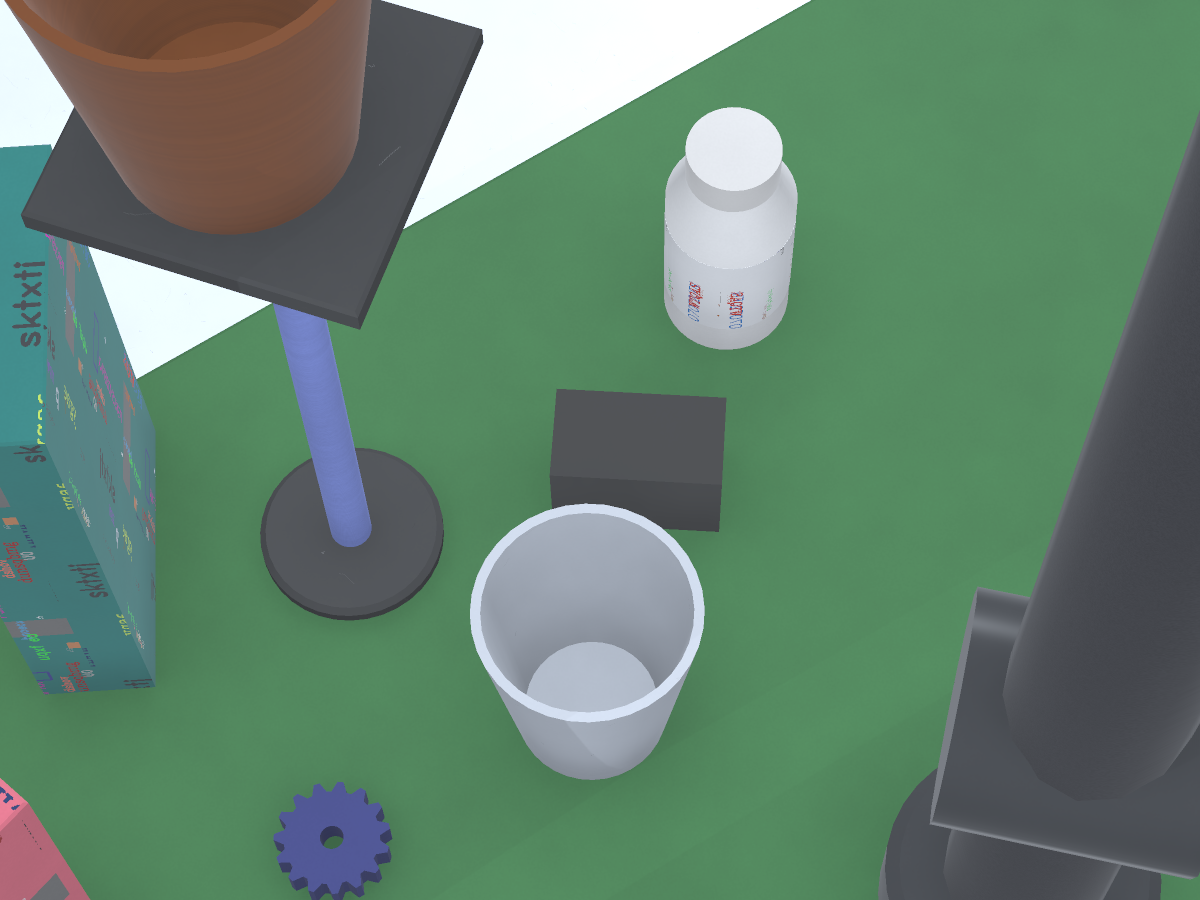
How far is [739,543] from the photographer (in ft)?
3.015

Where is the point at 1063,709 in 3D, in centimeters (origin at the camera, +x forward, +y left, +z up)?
(64.8, -10.6, -5.9)

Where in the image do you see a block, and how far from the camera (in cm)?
(640, 455), 89.2 cm

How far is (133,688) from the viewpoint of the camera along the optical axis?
0.900 meters

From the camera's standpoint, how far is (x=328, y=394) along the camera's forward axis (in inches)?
32.01

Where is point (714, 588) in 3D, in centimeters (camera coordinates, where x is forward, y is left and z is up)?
(91.3, -3.7, -4.5)

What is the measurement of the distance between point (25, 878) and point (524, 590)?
204 millimetres

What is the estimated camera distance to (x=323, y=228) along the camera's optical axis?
0.673 m

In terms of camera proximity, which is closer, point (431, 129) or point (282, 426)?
point (431, 129)

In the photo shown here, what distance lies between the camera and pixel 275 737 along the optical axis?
2.931ft

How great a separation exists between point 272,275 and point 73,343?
0.139 m

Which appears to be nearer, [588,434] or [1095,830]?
[1095,830]

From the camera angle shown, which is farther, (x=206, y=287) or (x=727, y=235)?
(x=206, y=287)

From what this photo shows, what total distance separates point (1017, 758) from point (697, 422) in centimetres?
22.9

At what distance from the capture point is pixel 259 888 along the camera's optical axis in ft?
2.863

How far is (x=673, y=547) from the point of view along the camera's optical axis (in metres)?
0.829

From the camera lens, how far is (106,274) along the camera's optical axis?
1.754 meters

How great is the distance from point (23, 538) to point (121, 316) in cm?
96.9

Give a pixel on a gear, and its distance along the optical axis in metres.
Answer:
[326, 824], 0.870 metres
